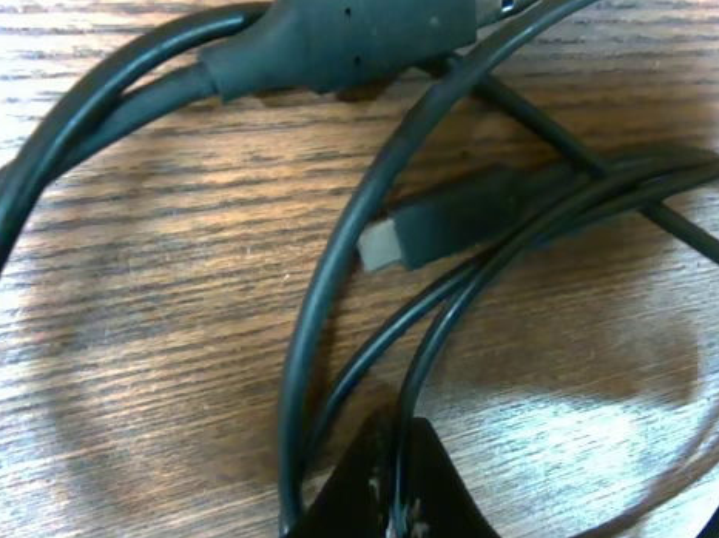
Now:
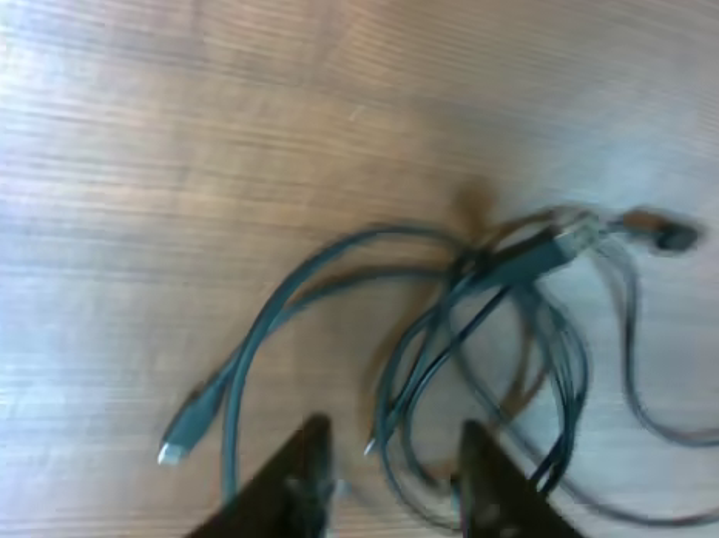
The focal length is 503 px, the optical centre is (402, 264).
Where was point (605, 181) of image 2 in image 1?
out of view
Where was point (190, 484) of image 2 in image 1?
out of view
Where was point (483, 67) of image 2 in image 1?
out of view
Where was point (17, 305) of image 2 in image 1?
out of view
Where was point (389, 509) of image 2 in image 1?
out of view
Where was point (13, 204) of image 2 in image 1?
out of view
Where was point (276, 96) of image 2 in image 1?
out of view
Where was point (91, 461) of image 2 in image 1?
out of view
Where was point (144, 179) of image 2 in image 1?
out of view
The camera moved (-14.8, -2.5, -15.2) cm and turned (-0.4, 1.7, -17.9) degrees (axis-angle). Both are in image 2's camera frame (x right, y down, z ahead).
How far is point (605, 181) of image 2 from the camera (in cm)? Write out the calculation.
In image 1: out of view, so can't triangulate
Depth by eye ≈ 19.8 cm
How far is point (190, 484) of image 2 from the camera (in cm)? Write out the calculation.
In image 1: out of view, so can't triangulate
Depth by eye ≈ 19.8 cm
